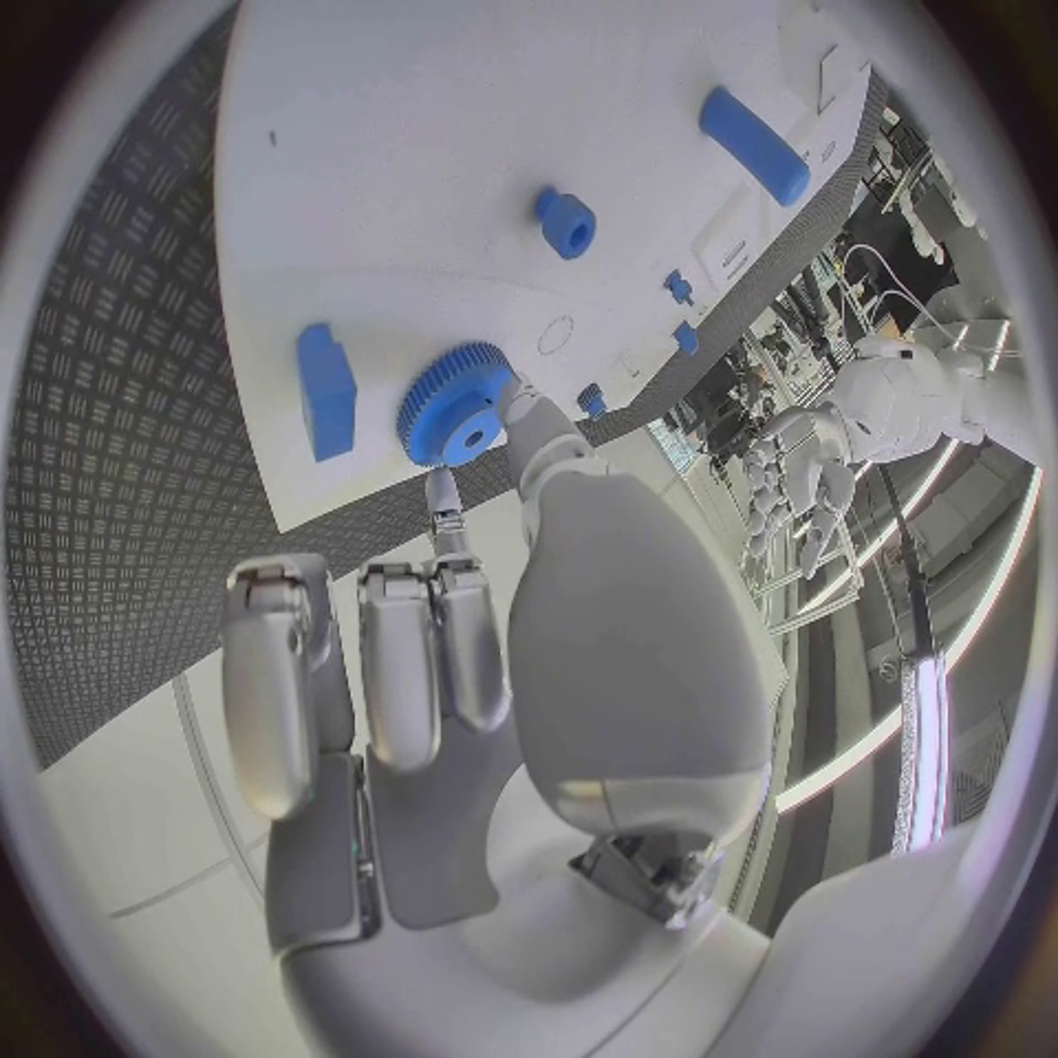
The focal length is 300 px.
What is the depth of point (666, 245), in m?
0.13
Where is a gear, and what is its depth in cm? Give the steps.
Location: (452, 402)
Edge pixels: (408, 457), (505, 360)
Size in the image = √((505 − 408)² + (457 − 360)²) = 137 px
True size ≈ 5.5 cm
Depth = focal length × true size / size in the image = 300 × 5.5 / 137 = 12.0 cm
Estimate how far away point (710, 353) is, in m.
0.45
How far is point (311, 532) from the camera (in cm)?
14.7
